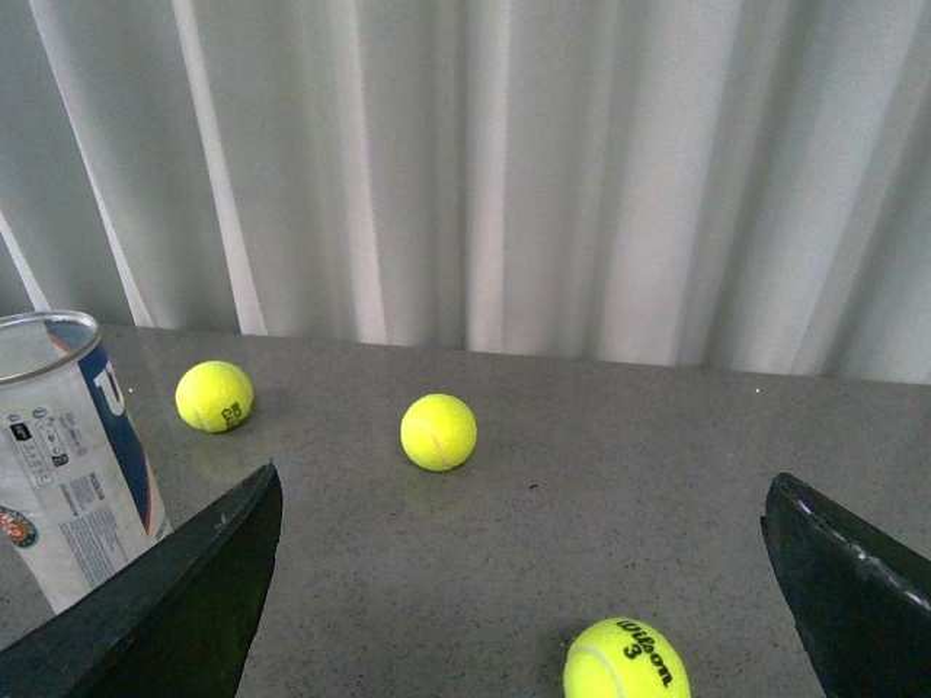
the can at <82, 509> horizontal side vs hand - Left.
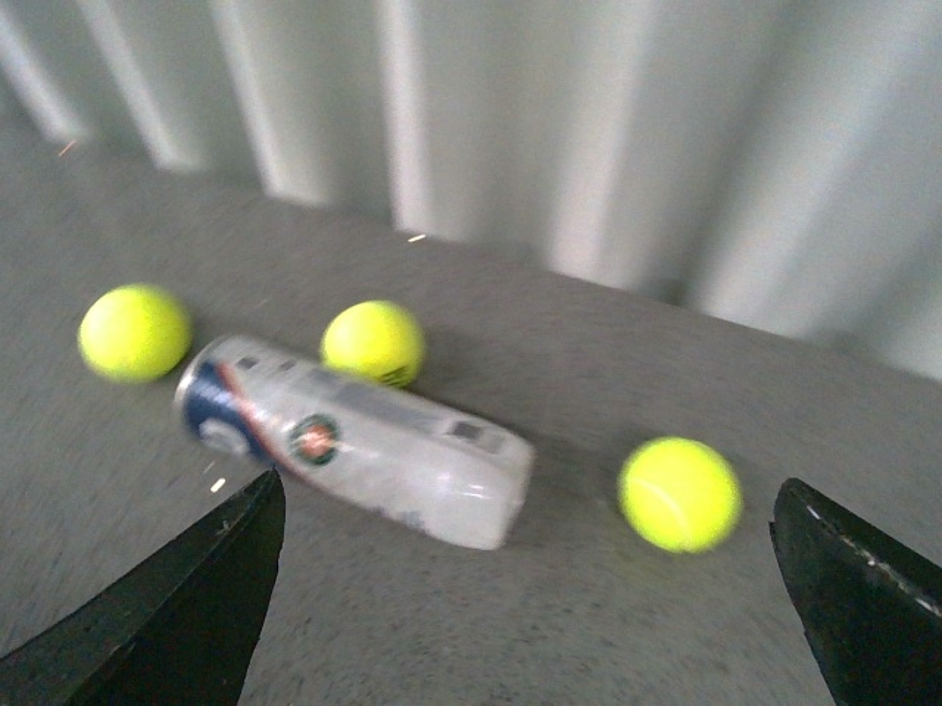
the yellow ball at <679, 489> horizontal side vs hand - Right.
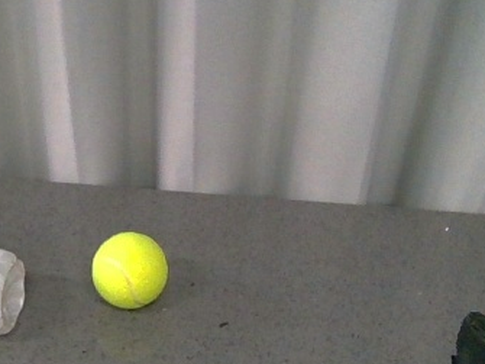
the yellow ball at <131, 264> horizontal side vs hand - Left.
